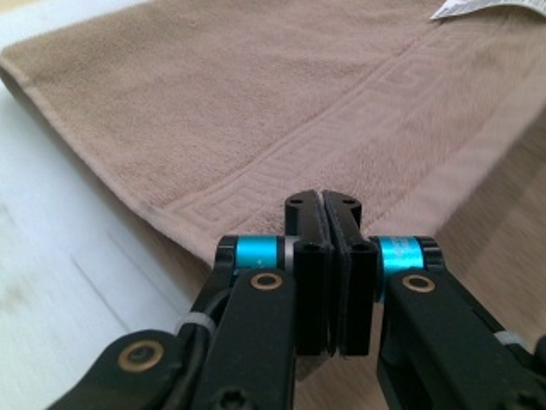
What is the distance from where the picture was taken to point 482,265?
7.23 inches

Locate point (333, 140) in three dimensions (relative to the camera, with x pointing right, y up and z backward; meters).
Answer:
(0.035, 0.037, -0.211)

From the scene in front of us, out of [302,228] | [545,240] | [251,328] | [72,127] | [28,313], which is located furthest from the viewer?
[72,127]

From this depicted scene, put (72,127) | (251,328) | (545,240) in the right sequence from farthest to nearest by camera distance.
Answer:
(72,127)
(545,240)
(251,328)

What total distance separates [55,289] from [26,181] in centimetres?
7.4

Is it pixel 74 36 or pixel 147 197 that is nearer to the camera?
pixel 147 197

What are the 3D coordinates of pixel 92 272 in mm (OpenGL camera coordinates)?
(-85, -32, -176)

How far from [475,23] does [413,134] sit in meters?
0.145

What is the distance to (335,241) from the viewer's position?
88 millimetres

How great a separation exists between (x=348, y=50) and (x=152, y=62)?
139 millimetres

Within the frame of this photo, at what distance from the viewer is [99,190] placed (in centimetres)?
20.6

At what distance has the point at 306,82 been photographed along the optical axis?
0.806ft

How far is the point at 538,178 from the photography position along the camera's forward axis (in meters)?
0.221

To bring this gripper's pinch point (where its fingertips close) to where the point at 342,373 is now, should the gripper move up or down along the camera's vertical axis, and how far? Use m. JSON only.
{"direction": "down", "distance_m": 0.062}

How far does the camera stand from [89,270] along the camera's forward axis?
0.177m

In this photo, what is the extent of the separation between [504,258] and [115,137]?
0.731 ft

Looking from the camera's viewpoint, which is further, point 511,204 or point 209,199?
point 511,204

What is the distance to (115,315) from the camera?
0.164 metres

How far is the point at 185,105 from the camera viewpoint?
234 mm

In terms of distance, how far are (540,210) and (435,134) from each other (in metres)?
0.075

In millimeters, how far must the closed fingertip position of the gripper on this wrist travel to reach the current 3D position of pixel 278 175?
88

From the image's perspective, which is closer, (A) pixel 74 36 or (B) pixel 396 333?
(B) pixel 396 333

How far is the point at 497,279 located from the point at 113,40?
0.923 ft

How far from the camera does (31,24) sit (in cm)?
31.1

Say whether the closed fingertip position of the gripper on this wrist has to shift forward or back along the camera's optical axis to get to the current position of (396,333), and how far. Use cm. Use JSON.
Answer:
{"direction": "back", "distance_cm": 4.3}

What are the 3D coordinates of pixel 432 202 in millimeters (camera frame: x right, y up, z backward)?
(74, 1, -170)

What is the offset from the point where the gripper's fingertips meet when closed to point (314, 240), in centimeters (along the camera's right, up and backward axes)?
(-0.3, -0.1, 2.7)
